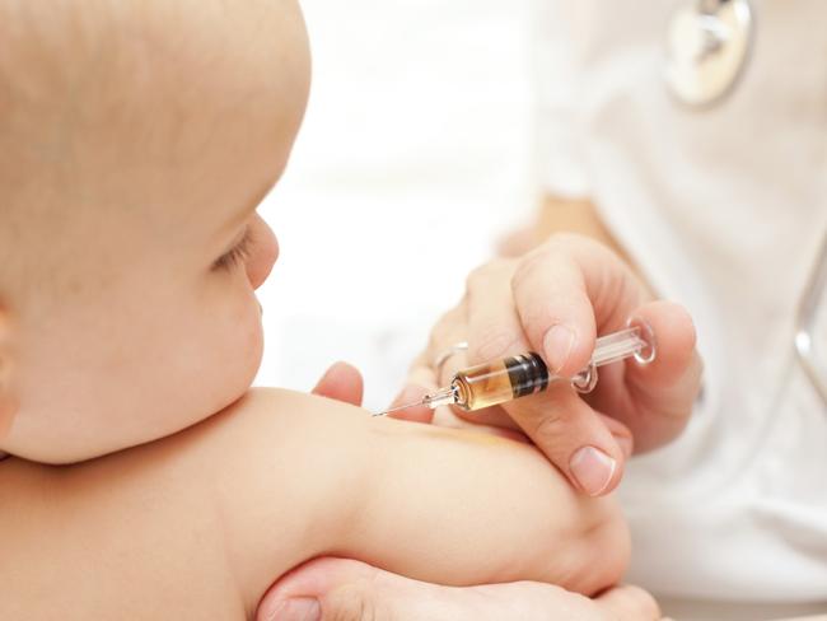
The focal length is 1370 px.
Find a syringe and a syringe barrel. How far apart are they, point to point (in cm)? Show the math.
Syringe: at (535, 373), depth ≈ 49.6 cm
Syringe barrel: at (500, 381), depth ≈ 49.4 cm
Offset across the image ≈ 1.3 cm
Depth offset = 49.6 − 49.4 = 0.2 cm
Straight-line distance = √(offset across the image² + depth offset²) = √(1.3² + 0.2²) = 1.3 cm
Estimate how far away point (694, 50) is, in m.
0.685
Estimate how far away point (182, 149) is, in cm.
39.3
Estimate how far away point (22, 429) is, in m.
0.422
